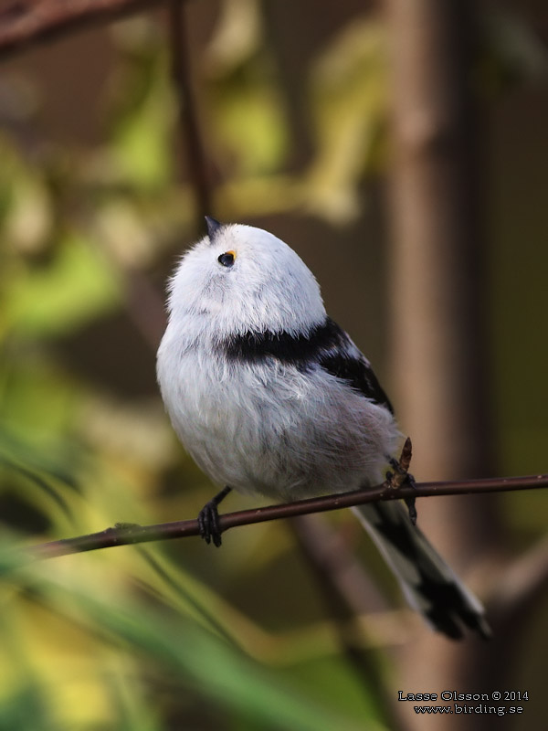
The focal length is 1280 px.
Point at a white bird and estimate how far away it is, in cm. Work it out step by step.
Pixel: (289, 403)
Endpoints: (183, 257), (457, 637)
Size in the image = √((457 - 183)² + (637 - 257)²) = 468 px
Real size ≈ 10.0 cm
Distance from the camera = focal length · real size / size in the image = 1280 · 10.0 / 468 = 27.4 cm
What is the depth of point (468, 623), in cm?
30.4
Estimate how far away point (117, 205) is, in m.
0.396
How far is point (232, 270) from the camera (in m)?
0.274
